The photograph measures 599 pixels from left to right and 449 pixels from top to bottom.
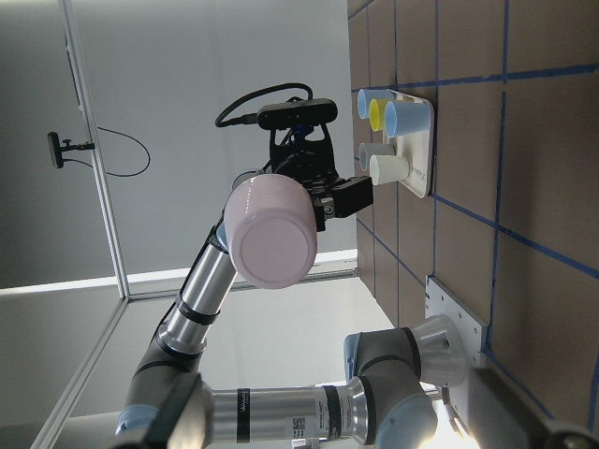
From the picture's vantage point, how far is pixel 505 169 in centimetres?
68.7

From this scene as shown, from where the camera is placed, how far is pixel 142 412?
669 mm

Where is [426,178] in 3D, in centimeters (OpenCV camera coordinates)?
(27.3, -9.8, 97.4)

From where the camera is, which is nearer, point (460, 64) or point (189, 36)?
point (460, 64)

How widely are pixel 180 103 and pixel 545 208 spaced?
6.591 ft

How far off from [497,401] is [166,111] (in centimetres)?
235.8

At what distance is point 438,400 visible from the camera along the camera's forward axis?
96.4 cm

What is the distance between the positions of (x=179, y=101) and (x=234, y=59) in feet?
1.180

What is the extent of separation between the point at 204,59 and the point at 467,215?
1.791 m

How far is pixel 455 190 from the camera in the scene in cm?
86.6

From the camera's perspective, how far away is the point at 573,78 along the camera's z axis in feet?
1.722

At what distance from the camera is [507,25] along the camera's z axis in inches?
25.10

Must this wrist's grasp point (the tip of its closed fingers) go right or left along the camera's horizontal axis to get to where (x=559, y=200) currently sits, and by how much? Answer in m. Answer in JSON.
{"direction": "right", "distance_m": 0.328}

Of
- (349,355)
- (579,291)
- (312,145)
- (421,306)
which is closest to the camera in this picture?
(312,145)

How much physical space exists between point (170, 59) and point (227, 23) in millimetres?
339

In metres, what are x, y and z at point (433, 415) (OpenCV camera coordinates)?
(0.221, 0.334, 0.741)

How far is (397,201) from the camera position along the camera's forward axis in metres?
1.220

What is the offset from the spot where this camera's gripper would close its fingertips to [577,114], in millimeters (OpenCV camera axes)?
(322, -191, 365)

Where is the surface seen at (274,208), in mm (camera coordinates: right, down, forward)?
(-23, -10, 329)

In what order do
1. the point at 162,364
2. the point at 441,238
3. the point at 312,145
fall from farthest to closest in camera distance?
the point at 441,238 > the point at 162,364 > the point at 312,145

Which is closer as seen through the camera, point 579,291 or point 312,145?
point 312,145

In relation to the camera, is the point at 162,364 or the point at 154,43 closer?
the point at 162,364

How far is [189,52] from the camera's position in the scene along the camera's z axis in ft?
7.157

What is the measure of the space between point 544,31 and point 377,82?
0.737m

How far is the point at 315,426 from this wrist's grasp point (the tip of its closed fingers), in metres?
0.629

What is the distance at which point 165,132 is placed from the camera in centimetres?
229.0

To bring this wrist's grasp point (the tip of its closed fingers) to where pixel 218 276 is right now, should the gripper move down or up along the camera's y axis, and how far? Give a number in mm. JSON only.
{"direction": "down", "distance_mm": 34}
